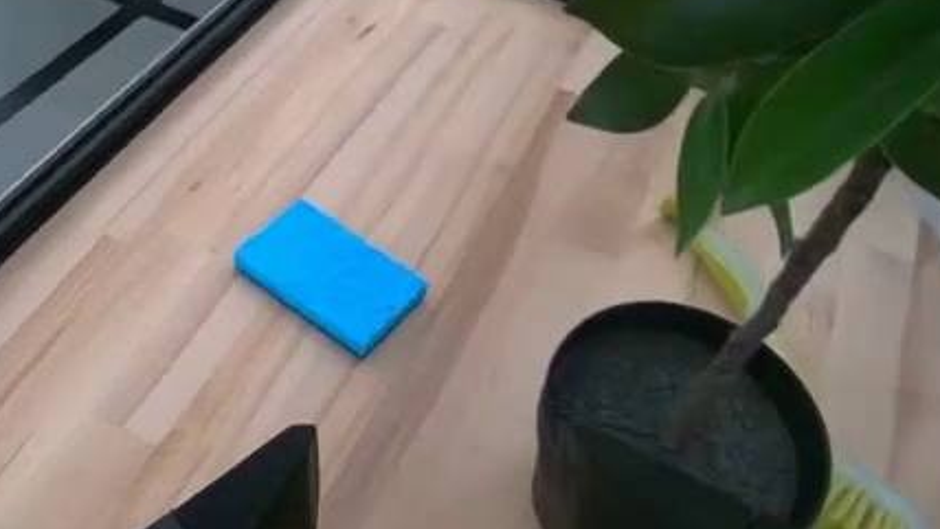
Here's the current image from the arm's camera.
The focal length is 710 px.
[request] Seen in the photo, is the yellow-green dish brush at (868, 525) positioned left or right of the blue sponge at (321, 268)?
[reply] right
[request] Down or up: in the picture, where is the blue sponge at (321, 268) compared with the yellow-green dish brush at (868, 525)?
[reply] up
